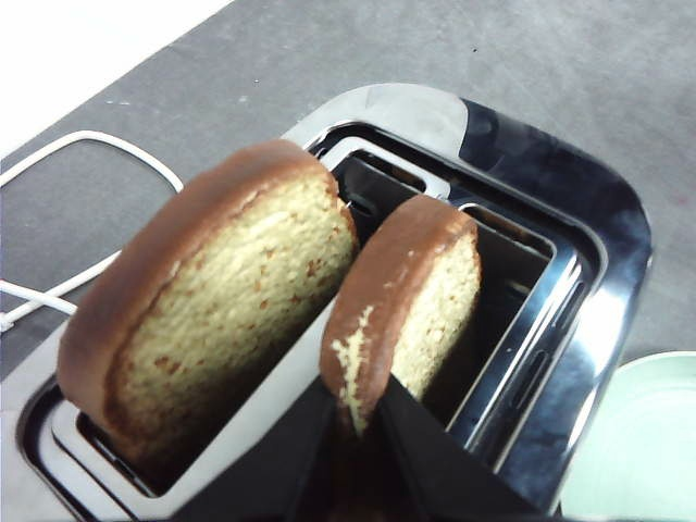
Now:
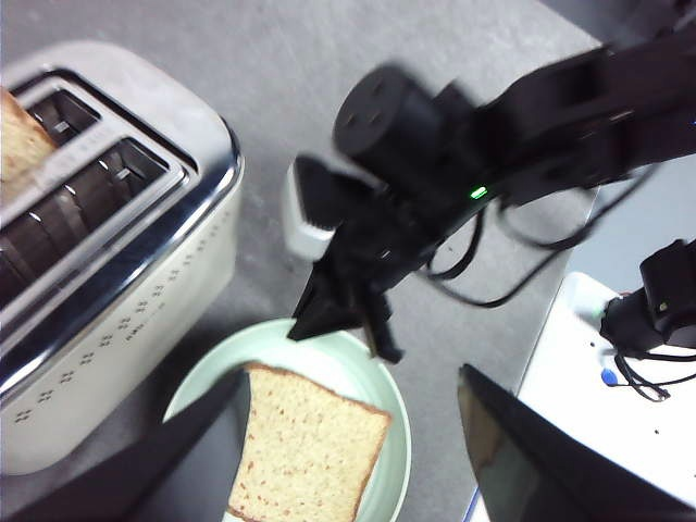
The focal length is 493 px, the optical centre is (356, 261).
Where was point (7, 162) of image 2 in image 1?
[310, 270]
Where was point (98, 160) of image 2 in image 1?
hidden
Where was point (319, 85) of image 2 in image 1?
[568, 120]
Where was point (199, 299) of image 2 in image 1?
hidden
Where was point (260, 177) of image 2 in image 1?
hidden
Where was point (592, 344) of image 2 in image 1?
out of view
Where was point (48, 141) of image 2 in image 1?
[354, 231]
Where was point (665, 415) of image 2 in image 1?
out of view
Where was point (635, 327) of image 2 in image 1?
out of view
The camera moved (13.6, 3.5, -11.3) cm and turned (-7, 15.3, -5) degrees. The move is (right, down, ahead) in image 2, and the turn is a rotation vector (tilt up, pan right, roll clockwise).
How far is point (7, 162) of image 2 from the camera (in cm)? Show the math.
Match in image 1: (310, 270)
Lens distortion: small
Corrected for the turn = (310, 270) rotated by (7, -15.3, 5) degrees = (172, 198)
Parallax in x = 172 − 7 = 165 px
Pixels from centre = 172 − 356 = -184 px
Depth = (focal length × move right − pixels from centre × move ahead) / parallax = (493 × 13.6 − (-184) × (-11.3)) / 165 = (6704.8 − 2079.2) / 165 = 4625.6 / 165 = 28.0 cm
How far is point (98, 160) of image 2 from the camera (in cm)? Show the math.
Match in image 1: hidden, so can't triangulate
Depth ≈ 30.1 cm
